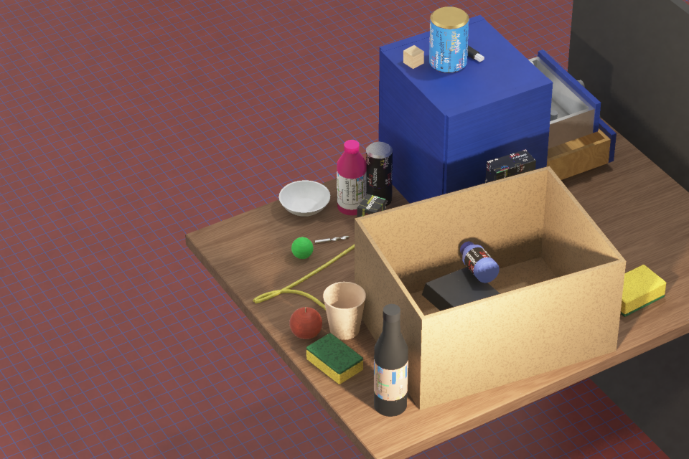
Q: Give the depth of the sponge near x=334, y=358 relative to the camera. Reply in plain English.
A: It's 3.75m away.
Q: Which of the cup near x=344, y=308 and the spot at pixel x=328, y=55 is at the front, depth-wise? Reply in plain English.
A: The cup near x=344, y=308 is the nearer one.
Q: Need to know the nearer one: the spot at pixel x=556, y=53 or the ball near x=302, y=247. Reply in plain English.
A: The ball near x=302, y=247 is closer to the camera.
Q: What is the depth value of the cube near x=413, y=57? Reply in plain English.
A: Estimated at 3.97m.
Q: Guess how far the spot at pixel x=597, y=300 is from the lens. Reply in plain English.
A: Somewhere near 3.70m.
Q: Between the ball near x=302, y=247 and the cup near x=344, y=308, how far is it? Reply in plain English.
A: It's about 0.19m.
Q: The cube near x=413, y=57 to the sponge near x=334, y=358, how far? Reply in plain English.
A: Best guess: 0.63m.
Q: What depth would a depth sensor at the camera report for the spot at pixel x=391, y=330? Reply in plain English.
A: Roughly 3.56m.
